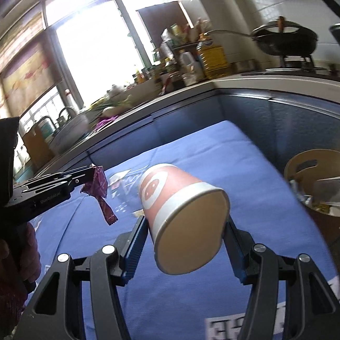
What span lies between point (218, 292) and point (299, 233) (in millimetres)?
119

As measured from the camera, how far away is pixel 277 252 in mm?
134

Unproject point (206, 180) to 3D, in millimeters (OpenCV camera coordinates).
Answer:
(67, 18, 282)

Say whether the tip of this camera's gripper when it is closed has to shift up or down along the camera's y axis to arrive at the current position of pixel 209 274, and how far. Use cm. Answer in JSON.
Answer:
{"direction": "down", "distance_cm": 8.2}

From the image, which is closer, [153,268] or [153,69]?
[153,268]

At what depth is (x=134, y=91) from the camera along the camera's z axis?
115.0 cm

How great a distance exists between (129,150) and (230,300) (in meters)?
0.80

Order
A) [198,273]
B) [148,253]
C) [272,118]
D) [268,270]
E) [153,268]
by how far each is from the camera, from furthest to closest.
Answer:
1. [272,118]
2. [148,253]
3. [153,268]
4. [198,273]
5. [268,270]

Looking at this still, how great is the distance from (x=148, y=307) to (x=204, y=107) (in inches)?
33.89

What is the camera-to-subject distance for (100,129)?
31.00 inches

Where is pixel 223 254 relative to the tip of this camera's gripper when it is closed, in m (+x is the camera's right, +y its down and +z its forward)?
(0.053, 0.062, 0.045)

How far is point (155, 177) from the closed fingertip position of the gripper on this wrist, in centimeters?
4.4

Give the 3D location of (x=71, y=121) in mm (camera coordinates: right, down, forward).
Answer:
(-585, -289, 791)

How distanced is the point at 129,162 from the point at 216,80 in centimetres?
59.1

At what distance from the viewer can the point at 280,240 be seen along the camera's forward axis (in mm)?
142

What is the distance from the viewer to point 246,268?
0.193 feet

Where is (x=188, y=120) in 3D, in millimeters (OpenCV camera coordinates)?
(98, -262, 826)

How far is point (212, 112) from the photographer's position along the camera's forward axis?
2.707 ft

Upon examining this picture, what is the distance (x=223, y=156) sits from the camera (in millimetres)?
318

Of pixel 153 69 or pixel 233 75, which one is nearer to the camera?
pixel 233 75

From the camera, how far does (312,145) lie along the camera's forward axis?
1.107 feet

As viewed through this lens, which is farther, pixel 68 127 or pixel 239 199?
pixel 68 127

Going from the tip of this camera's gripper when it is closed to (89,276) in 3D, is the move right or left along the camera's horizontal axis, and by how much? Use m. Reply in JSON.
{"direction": "left", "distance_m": 0.054}

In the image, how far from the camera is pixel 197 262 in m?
0.10

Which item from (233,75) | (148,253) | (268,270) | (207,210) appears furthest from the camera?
(233,75)

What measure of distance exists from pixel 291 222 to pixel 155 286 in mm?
196

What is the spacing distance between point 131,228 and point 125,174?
0.21m
